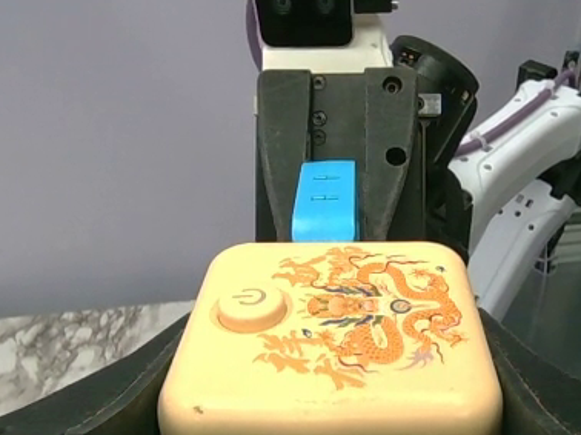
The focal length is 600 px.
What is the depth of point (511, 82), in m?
0.760
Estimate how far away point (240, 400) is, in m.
0.091
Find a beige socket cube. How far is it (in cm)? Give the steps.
Pixel: (329, 406)
Edges: (160, 424), (498, 424)
Size in the image = 498 - 160 = 338 px
Actual size ≈ 5.2 cm
Distance from the camera = focal length × actual size / size in the image = 600 × 5.2 / 338 = 9.2 cm
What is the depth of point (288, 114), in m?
0.233
